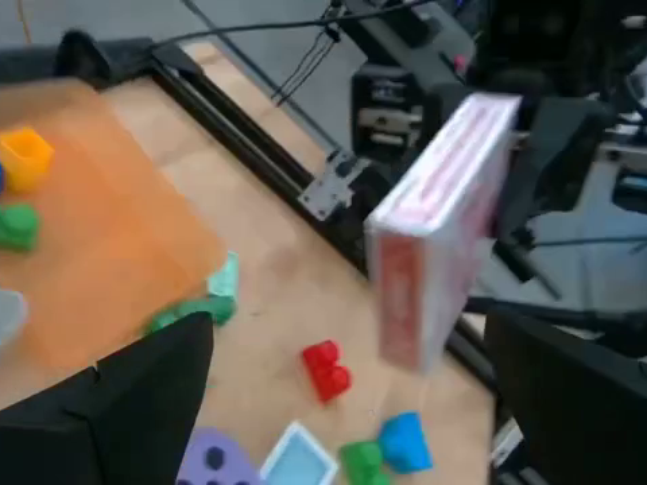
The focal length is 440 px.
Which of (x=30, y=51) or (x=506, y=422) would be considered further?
(x=30, y=51)

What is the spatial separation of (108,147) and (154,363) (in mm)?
462

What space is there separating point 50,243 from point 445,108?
1.241 ft

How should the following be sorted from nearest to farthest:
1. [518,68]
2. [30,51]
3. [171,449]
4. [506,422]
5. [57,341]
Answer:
[171,449] < [518,68] < [57,341] < [506,422] < [30,51]

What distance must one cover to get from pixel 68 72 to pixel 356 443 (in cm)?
58.3

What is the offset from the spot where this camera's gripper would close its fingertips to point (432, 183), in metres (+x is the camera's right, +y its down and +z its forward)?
(0.026, -0.038, 0.022)

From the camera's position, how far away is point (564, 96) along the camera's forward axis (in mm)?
235

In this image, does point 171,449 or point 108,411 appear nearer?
point 108,411

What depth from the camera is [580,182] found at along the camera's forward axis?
0.222 m

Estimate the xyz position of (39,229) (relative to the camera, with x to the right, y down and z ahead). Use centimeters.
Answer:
(-27.3, -1.2, 40.7)

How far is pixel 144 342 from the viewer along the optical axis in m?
0.083

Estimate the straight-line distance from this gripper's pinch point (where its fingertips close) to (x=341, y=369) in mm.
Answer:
402

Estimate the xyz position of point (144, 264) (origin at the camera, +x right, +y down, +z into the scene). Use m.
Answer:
(-0.189, 0.024, 0.454)

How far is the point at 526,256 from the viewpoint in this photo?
0.879 m

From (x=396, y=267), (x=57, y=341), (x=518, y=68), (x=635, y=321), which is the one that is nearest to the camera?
(x=396, y=267)

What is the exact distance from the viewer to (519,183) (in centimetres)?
18.9

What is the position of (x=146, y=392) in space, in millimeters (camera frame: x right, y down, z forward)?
(-30, 25, 71)

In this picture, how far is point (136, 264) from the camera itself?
0.449 metres

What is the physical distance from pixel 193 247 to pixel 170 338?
0.392 m

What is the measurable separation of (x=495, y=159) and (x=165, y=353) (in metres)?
0.129

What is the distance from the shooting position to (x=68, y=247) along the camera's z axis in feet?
1.358

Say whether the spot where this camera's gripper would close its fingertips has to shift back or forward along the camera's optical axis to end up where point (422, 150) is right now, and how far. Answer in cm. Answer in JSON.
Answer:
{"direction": "forward", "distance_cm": 13.6}

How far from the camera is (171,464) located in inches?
3.24

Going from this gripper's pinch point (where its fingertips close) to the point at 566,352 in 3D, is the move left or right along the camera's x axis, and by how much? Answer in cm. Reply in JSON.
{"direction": "right", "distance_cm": 3.8}

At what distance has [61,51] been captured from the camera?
548mm

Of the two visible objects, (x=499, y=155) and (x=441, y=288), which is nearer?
(x=441, y=288)

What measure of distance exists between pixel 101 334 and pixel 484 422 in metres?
0.539
